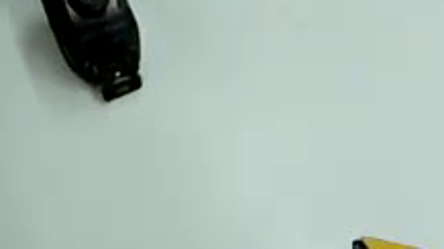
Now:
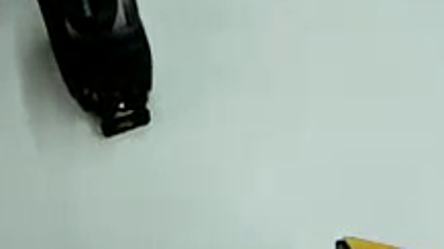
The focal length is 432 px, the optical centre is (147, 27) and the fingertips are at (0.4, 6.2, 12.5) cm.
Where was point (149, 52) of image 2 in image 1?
[136, 29]
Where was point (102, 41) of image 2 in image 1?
[98, 22]
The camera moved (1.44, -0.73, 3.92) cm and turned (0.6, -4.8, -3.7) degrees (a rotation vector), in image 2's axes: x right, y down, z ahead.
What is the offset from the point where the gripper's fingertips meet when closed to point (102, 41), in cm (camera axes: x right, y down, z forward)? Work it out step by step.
Same point in image 1: (98, 22)
Lens distortion: small
Without the rotation = (98, 22) rotated by (-0.6, 4.8, 3.7) degrees = (135, 25)
Parallax in x = 135 - 102 = 33 px
Pixels from centre = 135 - 147 = -12 px
Depth = (focal length × move right - pixels from centre × move ahead) / parallax = (432 × 1.44 - (-12) × 3.92) / 33 = (622.08 - (-47.04)) / 33 = 669.12 / 33 = 20.3 cm
Right of the camera = (x - centre x) × depth / focal length = (102 - 147) × 20.3 / 432 = -2.1 cm
Down from the camera = (y - centre y) × depth / focal length = (41 - 27) × 20.3 / 432 = 0.7 cm
Offset = (right, down, depth) - fingertips = (-2.1, 0.7, 20.3) - (0.4, 6.2, 12.5) = (-2.5, -5.5, 7.8) cm
Between the fingers? no
